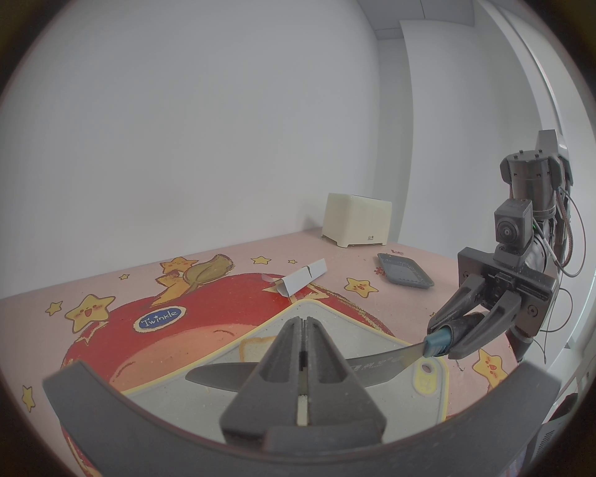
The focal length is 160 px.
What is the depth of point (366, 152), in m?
0.988
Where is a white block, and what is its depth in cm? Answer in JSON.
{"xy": [354, 219], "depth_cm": 47.0}
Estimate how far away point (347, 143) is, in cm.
75.5
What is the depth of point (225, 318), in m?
0.169
